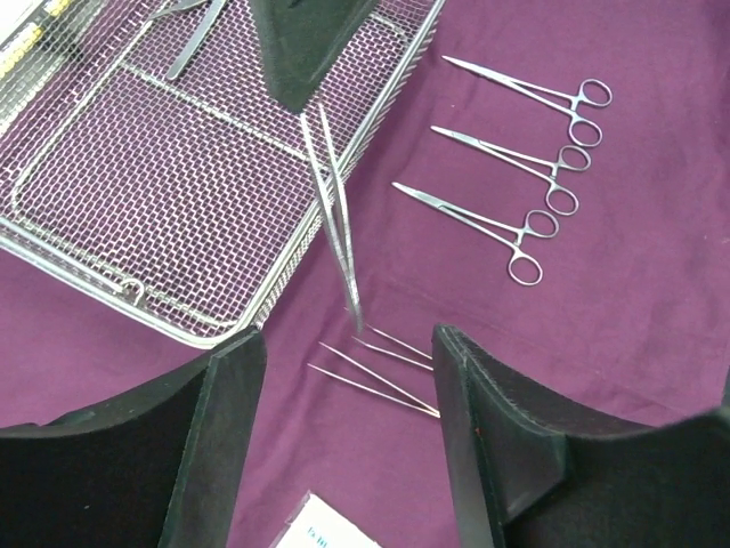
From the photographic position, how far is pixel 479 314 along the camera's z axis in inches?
13.57

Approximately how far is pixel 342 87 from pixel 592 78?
232 mm

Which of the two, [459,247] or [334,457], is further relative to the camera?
[459,247]

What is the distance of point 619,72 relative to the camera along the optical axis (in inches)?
16.26

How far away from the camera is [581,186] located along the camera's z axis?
1.246 feet

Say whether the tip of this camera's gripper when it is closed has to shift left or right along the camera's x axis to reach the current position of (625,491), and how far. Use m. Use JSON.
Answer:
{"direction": "right", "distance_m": 0.034}

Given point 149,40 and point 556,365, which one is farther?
point 149,40

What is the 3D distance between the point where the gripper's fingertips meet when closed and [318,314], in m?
0.19

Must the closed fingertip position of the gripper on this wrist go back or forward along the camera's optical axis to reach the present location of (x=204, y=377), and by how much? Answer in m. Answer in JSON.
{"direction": "back", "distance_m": 0.052}

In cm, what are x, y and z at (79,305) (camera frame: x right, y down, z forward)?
(-21.2, 1.8, 32.3)

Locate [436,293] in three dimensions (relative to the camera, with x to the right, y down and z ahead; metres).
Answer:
(0.052, 0.011, 0.346)

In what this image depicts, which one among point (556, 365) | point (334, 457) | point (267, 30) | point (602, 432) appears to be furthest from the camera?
point (556, 365)

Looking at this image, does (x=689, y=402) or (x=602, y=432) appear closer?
(x=602, y=432)

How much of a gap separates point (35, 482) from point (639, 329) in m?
0.39

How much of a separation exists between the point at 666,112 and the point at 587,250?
164 millimetres

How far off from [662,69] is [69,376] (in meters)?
0.56

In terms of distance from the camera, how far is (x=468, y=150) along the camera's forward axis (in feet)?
1.25

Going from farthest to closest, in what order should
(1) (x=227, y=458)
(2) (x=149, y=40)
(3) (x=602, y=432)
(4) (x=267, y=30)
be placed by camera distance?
(2) (x=149, y=40) → (4) (x=267, y=30) → (1) (x=227, y=458) → (3) (x=602, y=432)

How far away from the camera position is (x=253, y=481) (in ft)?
0.99

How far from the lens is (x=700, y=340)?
353 millimetres

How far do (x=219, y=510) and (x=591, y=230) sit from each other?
1.178 feet

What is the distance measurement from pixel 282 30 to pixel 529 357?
27.9 centimetres

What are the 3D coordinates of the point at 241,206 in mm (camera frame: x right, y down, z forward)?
(-100, -58, 349)

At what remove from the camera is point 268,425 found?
12.25 inches

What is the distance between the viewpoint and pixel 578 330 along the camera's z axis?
0.35 meters

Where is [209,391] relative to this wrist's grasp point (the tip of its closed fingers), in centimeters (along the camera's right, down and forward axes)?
(-2.7, 0.5, -5.3)

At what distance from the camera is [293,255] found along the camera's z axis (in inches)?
11.91
